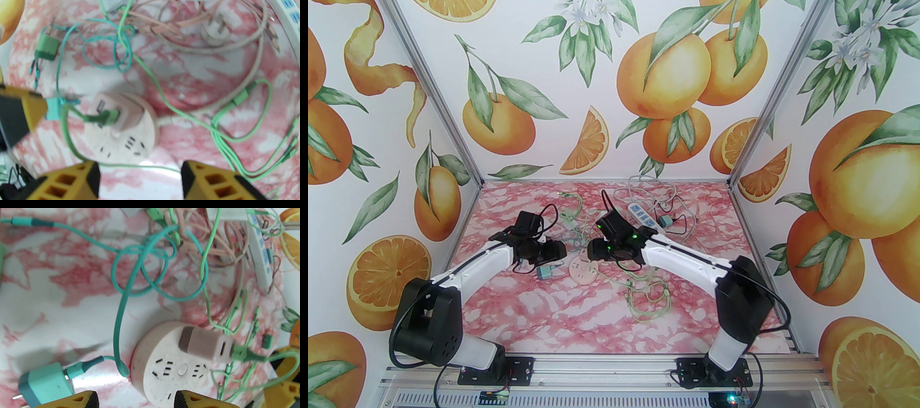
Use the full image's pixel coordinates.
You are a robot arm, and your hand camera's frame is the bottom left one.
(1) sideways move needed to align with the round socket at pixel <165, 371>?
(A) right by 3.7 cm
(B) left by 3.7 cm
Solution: (A)
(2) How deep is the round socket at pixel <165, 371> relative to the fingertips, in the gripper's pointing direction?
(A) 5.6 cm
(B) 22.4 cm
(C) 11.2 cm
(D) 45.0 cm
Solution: (A)
